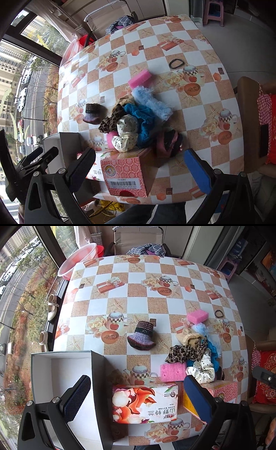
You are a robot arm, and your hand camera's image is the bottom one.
(1) How far into the scene is the spot at (70, 348), counting from the camera in centimetres?
Solution: 29.5 centimeters
(2) The checked tablecloth at (157, 275) nearer to the lens than the knitted bootie at (142, 337)? (yes/no)
Solution: no
(3) What's the distance to the pink basin at (78, 259) from the camera position in centimetres?
Solution: 72.2 centimeters
(4) Estimate the distance between the camera and the pink sponge at (173, 372). Measure in centimetres.
Solution: 27.0 centimeters
(5) Is the flowered tissue pack at (144, 401) in front of the spot at (120, 378), as seen from the camera? (yes/no)
Solution: yes
(6) Tell me how far it is between the knitted bootie at (142, 337) and the pink sponge at (173, 372). Measure in centimetres.
Solution: 12.3 centimeters
